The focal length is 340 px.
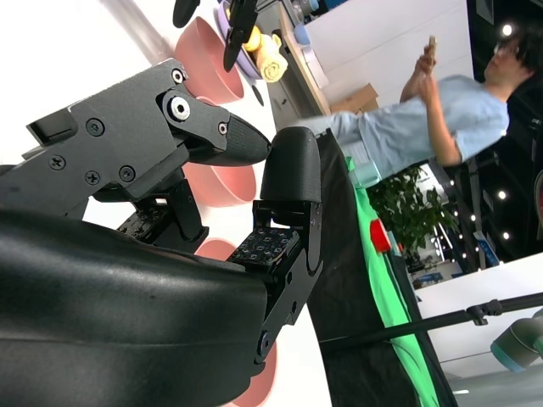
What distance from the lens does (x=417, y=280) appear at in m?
4.40

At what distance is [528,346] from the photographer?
1208 millimetres

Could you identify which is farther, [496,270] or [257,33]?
[496,270]

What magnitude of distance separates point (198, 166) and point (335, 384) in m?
0.71

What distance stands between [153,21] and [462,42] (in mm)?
2230

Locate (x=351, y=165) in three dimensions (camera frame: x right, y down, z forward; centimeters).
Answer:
(27.5, -14.0, 118.2)

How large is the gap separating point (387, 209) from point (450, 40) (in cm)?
177.0

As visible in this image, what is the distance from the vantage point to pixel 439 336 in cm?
199.6

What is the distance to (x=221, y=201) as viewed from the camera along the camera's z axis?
363 millimetres

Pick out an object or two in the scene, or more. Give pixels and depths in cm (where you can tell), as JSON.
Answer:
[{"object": "green cloth", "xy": [384, 292], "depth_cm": 87.9}, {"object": "person", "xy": [441, 118]}]

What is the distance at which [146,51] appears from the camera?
1.385 ft

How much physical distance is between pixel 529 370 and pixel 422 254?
3.04 meters

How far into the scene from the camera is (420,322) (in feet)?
2.53

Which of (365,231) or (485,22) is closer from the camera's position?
(365,231)

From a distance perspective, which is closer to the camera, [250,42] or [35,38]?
[35,38]

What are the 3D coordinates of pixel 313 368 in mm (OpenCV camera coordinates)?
(60, 247, 504)

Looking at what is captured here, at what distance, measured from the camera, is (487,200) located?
4.41m

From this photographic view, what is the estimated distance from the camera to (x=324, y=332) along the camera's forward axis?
2.908 feet
